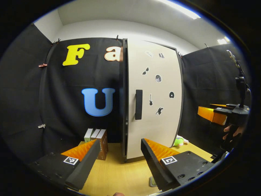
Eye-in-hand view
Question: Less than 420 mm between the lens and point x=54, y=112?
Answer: No

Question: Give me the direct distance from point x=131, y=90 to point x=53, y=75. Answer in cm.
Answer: 81.3 cm

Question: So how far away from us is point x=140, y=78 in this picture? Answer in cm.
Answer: 41.3 cm

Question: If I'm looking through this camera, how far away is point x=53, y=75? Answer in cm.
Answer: 57.8 cm

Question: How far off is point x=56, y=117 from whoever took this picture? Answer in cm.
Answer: 61.1 cm

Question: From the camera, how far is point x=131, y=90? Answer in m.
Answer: 0.404 m

